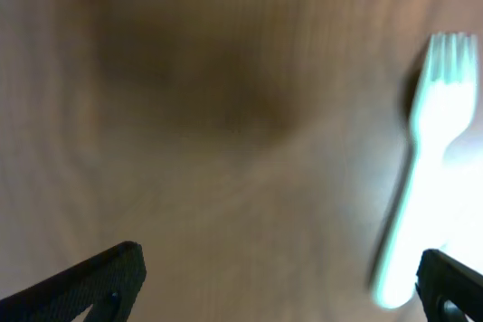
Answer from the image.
<question>Fingertips: closer than 62 mm to the white fork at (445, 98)?</question>
<answer>No.</answer>
